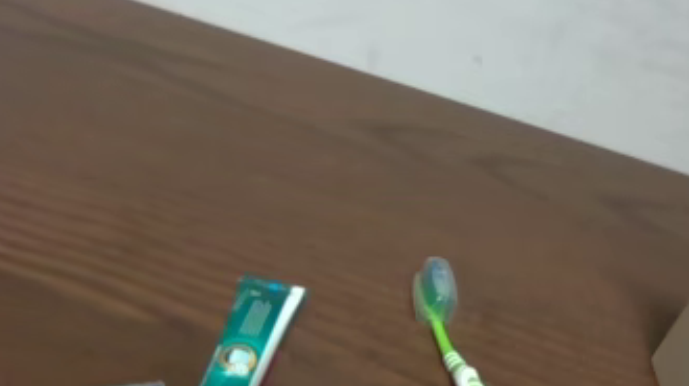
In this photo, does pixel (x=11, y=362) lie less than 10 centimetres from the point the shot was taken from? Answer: No
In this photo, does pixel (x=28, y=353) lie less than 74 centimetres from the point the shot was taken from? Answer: Yes
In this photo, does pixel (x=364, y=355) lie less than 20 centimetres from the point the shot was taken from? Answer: No
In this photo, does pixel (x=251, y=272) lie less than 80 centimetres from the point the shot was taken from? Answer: Yes
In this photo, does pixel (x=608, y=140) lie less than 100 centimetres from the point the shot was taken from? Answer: Yes
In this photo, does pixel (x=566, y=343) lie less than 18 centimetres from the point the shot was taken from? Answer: No
